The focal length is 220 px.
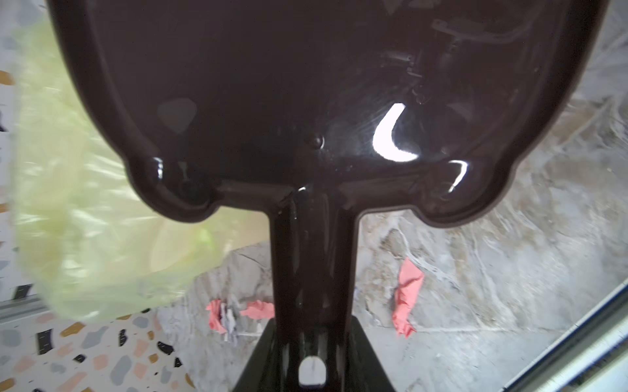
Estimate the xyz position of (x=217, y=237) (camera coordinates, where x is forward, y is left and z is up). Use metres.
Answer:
(0.182, 0.077, -0.024)

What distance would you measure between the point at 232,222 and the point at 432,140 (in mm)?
155

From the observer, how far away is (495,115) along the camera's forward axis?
72 millimetres

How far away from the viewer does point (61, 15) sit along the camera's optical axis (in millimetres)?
64

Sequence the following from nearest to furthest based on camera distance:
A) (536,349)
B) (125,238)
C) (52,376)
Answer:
(125,238) → (536,349) → (52,376)

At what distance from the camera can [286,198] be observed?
75 millimetres

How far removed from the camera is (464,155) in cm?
7.4

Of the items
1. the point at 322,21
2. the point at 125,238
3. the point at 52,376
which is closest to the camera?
the point at 322,21

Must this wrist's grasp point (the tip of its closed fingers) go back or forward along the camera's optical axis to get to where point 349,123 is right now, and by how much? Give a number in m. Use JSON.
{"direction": "back", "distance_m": 0.021}

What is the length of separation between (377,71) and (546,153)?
27.8 cm

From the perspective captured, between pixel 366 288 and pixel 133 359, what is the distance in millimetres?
623

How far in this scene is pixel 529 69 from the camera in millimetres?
70

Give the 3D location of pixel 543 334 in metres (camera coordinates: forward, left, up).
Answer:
(0.231, -0.248, -0.126)

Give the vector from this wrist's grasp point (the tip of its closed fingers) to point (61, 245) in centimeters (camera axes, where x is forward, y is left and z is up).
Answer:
(3.9, 15.1, 2.9)

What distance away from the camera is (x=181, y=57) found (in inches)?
2.80

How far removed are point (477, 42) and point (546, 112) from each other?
31 mm

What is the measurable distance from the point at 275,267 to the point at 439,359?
310 mm

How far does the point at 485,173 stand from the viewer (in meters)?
0.074

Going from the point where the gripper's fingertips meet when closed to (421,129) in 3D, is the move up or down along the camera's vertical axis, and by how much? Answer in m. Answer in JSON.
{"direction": "up", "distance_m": 0.075}

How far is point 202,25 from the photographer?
6.9cm

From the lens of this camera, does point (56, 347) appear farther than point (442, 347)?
Yes

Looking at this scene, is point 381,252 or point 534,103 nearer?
point 534,103

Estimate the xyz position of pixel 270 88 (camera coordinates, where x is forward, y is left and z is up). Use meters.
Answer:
(0.072, 0.013, 0.036)

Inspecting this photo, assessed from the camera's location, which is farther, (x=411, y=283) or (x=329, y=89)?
(x=411, y=283)

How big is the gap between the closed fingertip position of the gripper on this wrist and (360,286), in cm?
25.1

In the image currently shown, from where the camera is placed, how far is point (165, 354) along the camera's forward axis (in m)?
0.594

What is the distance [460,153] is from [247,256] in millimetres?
414
